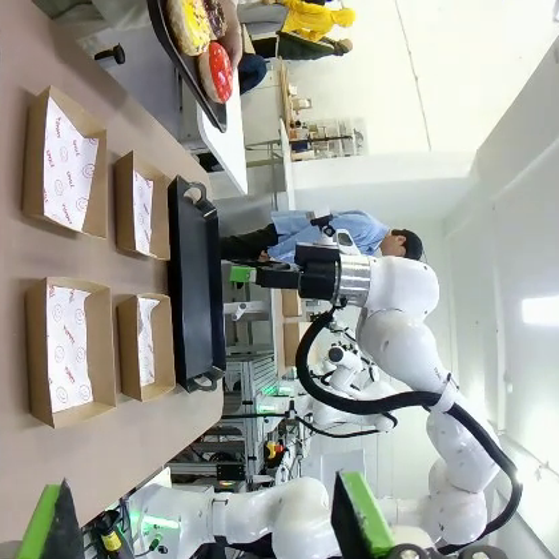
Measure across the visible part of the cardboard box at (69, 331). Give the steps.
True size ≈ 15.9 cm
Opposite edges: (67, 279), (74, 424)
Size in the image = √((74 − 67)² + (424 − 279)²) = 145 px
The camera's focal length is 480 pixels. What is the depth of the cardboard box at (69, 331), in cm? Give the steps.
Distance = focal length × true size / size in the image = 480 × 15.9 / 145 = 52.6 cm
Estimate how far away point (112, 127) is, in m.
0.662
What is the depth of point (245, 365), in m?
2.460
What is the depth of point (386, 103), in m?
4.240
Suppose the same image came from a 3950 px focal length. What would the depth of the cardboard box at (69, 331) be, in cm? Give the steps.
Distance = focal length × true size / size in the image = 3950 × 15.9 / 145 = 433.1 cm
